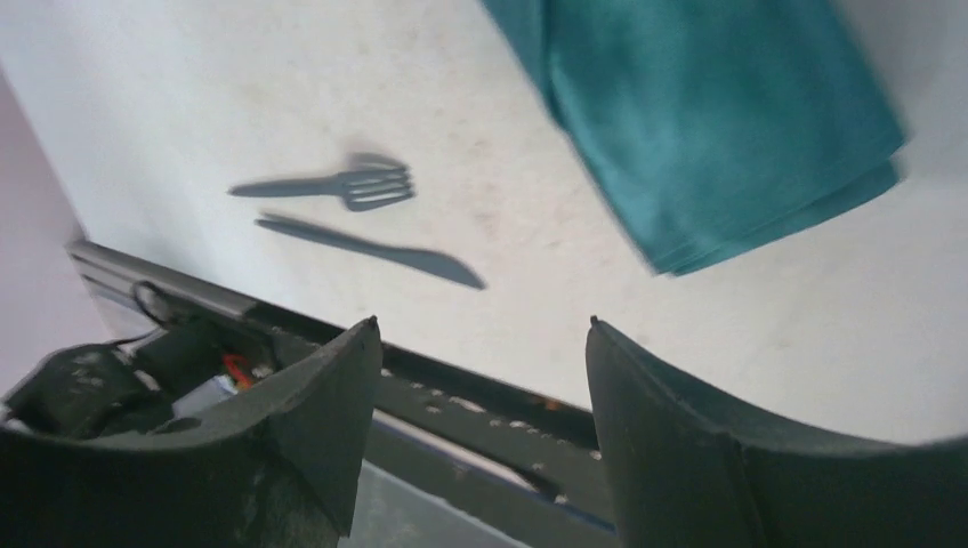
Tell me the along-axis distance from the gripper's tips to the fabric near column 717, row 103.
Approx. 0.058 meters.

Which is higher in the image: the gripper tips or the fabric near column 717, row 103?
The fabric near column 717, row 103.

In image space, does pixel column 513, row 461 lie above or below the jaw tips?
Below.

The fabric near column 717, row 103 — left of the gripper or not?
No.

